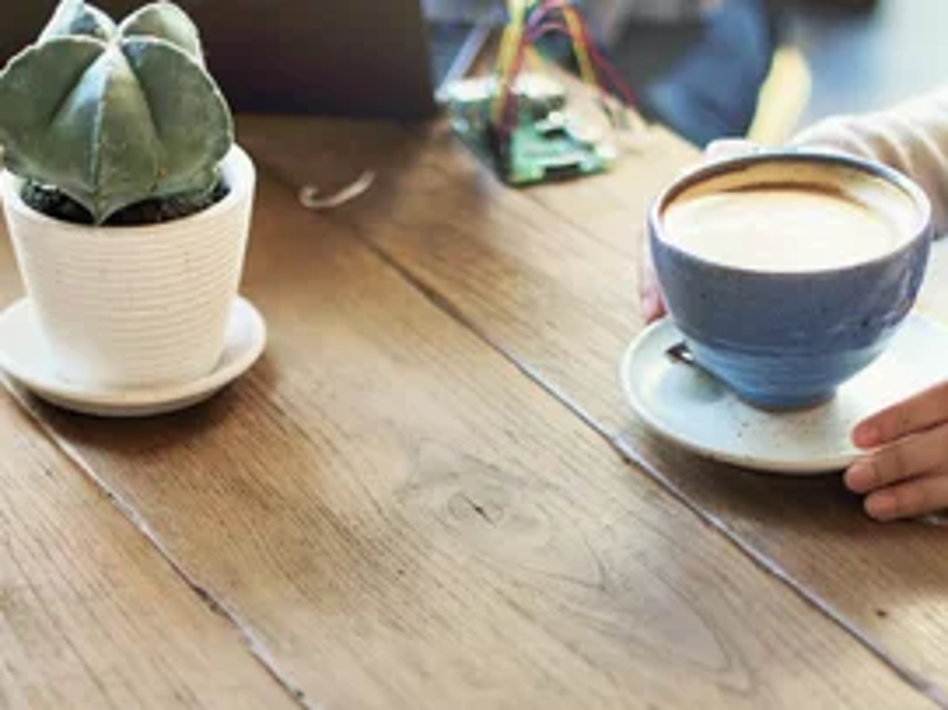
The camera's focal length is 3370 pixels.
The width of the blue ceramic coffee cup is 0.1 meters.
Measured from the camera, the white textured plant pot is 1.4 meters away.
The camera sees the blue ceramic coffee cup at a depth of 1.4 meters.
